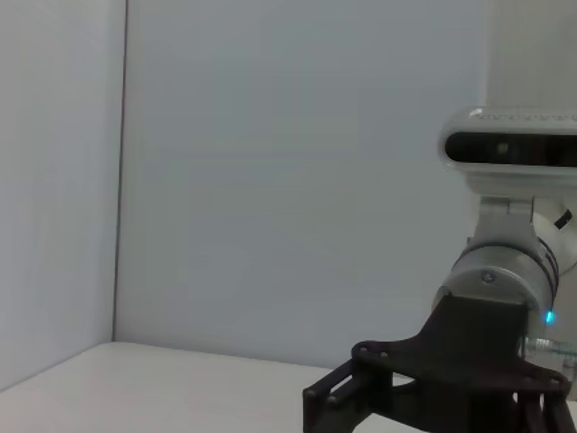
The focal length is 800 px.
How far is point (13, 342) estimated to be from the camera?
74.6cm

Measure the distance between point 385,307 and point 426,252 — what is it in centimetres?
7.5

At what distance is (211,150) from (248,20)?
0.148 metres

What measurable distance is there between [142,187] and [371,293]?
0.947ft

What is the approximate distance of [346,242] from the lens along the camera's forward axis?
34.56 inches

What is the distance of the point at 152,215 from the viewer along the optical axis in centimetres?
92.9

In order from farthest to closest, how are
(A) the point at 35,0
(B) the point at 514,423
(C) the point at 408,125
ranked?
(C) the point at 408,125, (A) the point at 35,0, (B) the point at 514,423

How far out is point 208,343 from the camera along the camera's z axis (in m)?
0.925

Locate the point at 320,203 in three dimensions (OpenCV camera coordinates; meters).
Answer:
(0.035, -0.014, 0.880)

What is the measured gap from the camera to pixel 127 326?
0.950 metres

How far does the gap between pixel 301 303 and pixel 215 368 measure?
0.395ft

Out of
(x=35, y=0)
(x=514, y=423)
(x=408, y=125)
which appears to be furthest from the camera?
(x=408, y=125)

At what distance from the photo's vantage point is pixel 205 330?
0.926 meters

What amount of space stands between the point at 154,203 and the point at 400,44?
328mm

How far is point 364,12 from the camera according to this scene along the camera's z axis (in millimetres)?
847

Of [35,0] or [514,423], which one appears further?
[35,0]

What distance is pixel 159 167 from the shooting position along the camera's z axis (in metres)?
0.921

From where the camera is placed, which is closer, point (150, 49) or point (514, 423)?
point (514, 423)

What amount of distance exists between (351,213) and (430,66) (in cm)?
17.5

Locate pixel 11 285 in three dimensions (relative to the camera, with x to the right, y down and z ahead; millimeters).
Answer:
(-253, 63, 734)

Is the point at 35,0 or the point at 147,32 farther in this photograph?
the point at 147,32

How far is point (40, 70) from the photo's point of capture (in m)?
0.751

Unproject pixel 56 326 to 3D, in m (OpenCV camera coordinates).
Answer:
(-0.237, 0.112, 0.820)
